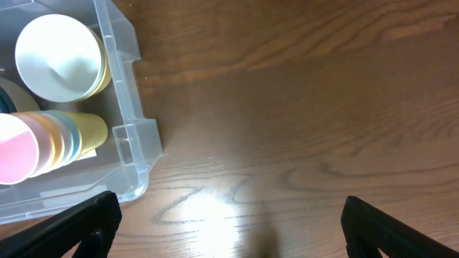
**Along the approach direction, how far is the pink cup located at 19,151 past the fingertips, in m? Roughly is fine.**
0.14 metres

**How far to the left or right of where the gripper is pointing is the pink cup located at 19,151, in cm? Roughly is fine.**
left by 22 centimetres

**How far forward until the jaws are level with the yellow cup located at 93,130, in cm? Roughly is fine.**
24 centimetres

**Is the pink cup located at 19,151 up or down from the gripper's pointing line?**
down

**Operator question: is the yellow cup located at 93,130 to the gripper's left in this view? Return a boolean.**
true

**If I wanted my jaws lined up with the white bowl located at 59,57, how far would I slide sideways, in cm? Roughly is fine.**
left by 25 centimetres

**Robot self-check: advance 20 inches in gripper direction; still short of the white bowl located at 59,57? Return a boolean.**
false

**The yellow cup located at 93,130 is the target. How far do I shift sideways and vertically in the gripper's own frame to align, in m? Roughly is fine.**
left by 0.20 metres / down by 0.08 metres

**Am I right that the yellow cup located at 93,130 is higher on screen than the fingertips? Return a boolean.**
true

